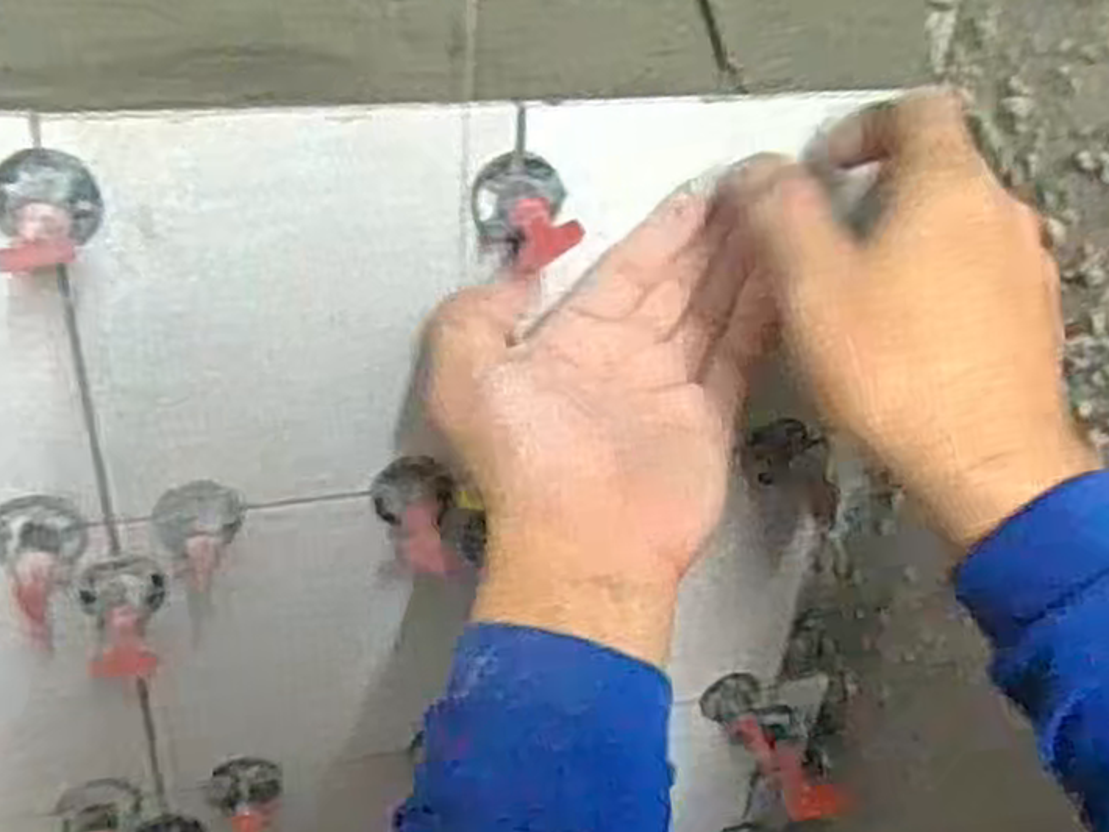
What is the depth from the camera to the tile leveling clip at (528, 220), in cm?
39.7
